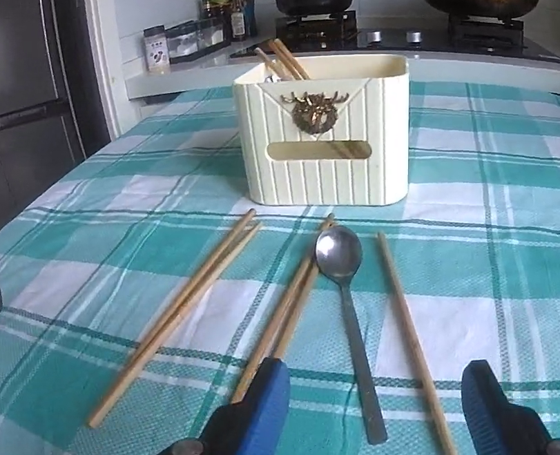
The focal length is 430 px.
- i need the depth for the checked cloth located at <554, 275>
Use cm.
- about 27.5 cm
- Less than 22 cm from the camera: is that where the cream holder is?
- no
